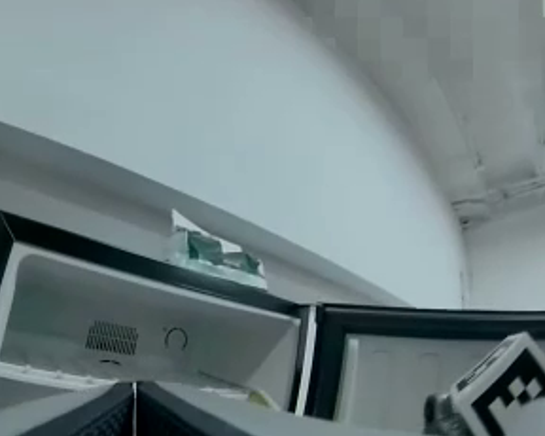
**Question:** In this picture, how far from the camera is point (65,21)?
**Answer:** 483 millimetres from the camera.

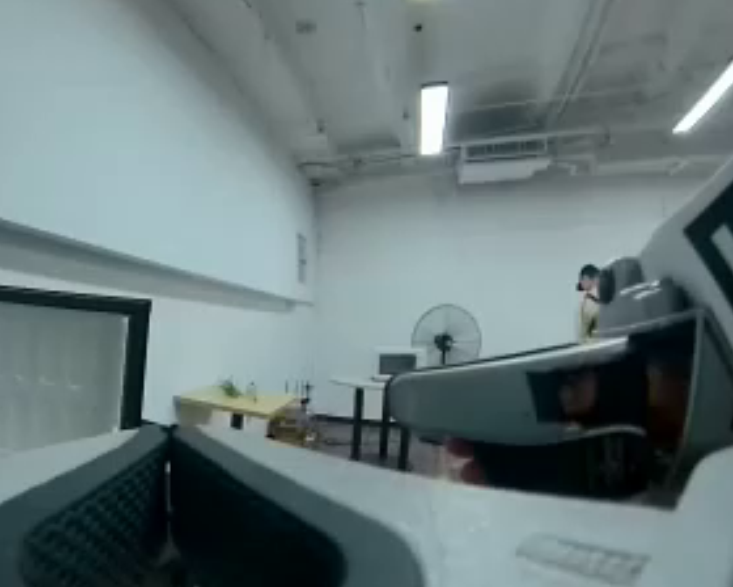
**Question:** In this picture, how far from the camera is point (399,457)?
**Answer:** 3712 millimetres from the camera.

